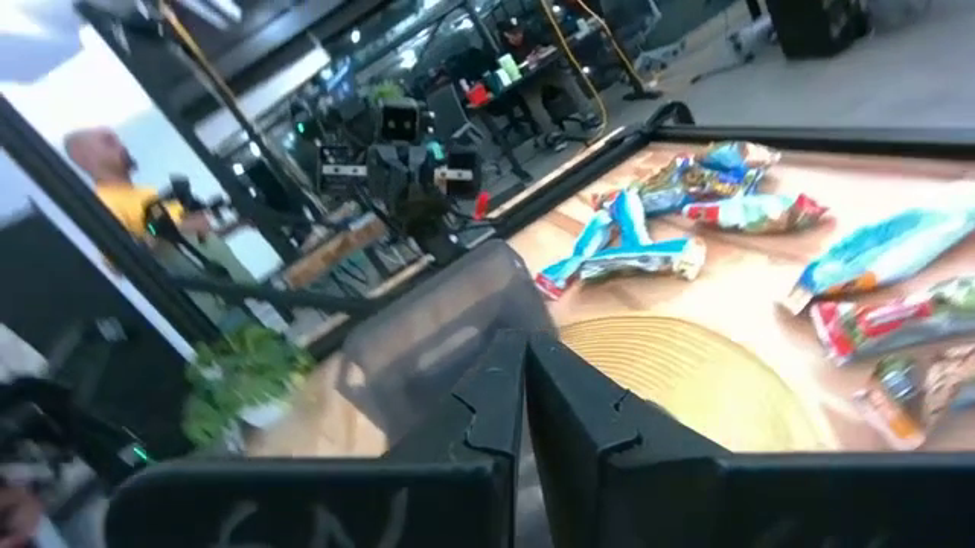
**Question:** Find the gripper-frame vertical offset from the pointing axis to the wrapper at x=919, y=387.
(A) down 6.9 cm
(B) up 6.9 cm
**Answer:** (A) down 6.9 cm

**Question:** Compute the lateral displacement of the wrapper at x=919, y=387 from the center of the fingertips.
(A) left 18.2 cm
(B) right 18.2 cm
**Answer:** (B) right 18.2 cm

